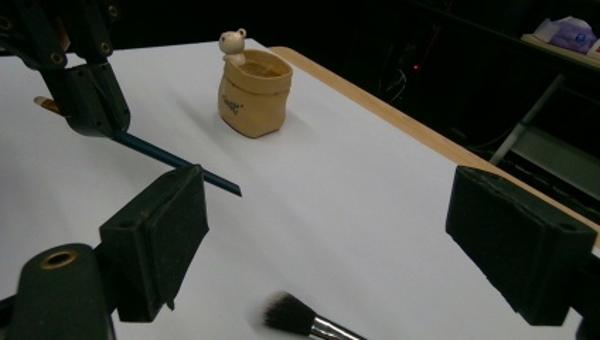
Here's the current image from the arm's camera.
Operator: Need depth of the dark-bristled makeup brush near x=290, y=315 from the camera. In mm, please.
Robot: 192 mm.
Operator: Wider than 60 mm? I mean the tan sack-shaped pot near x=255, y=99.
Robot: Yes.
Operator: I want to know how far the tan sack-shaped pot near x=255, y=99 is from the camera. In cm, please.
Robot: 32.8 cm.
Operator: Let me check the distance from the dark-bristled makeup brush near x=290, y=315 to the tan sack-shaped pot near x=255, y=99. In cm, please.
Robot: 21.8 cm.
